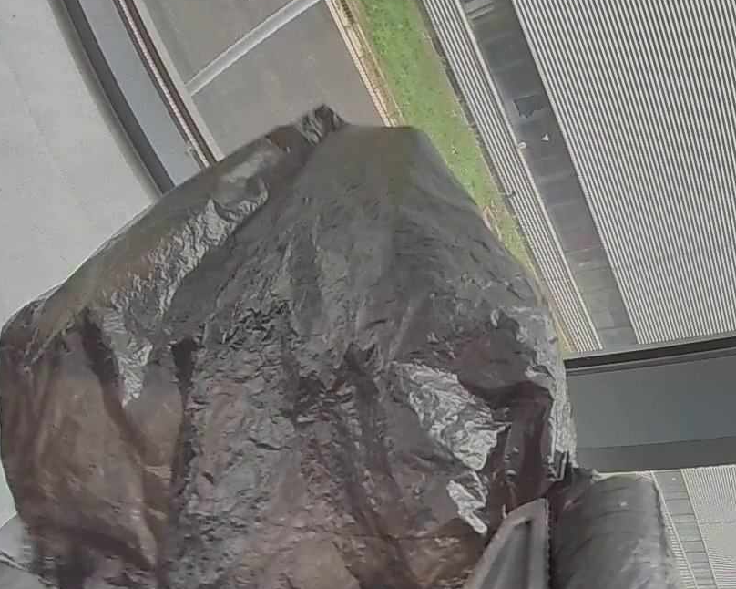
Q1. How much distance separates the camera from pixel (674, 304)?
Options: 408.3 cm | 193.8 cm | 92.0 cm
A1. 92.0 cm

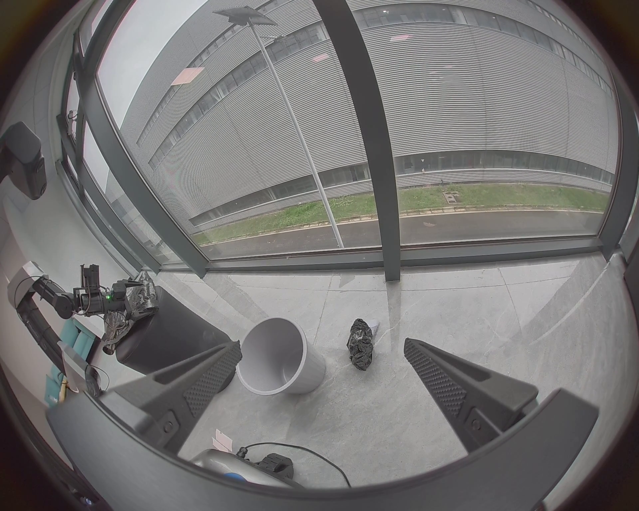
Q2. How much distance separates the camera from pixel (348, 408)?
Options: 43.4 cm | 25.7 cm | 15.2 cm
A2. 43.4 cm

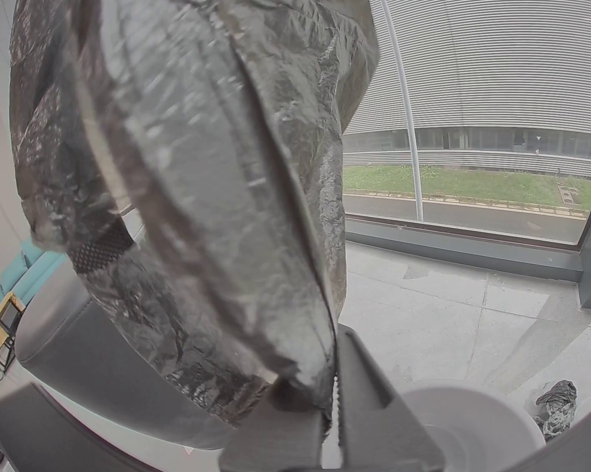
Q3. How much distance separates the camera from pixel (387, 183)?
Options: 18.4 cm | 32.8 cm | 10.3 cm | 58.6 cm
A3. 58.6 cm

